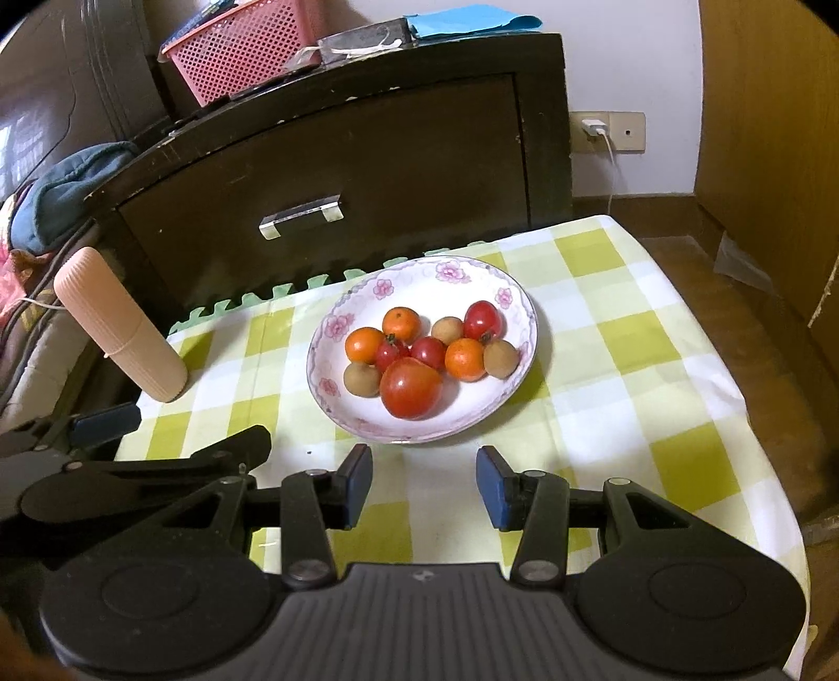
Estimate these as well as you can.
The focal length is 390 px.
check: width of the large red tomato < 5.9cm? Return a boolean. True
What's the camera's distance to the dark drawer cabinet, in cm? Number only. 31.9
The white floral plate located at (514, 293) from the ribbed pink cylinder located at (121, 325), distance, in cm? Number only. 35.1
